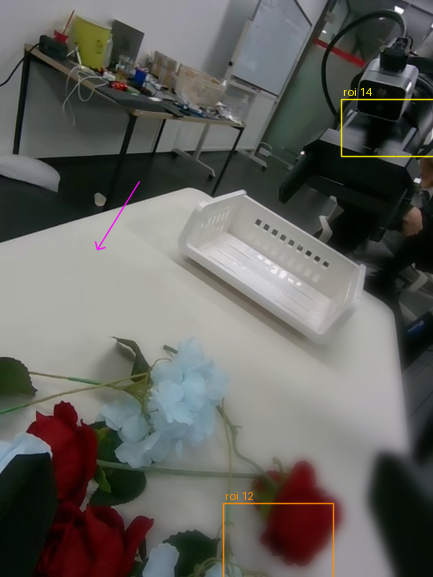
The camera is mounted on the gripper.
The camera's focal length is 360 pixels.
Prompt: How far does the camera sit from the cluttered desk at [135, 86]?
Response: 7.2 feet

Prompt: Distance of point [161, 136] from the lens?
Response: 11.5 feet

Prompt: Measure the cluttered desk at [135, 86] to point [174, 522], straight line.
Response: 7.9 feet

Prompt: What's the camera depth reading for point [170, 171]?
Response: 11.2 feet

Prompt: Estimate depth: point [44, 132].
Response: 7.6 feet

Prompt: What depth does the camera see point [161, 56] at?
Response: 8.5 feet

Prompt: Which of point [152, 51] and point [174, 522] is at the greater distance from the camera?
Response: point [152, 51]

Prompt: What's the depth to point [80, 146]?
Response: 8.6 feet

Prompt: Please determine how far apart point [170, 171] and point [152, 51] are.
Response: 3.3 feet

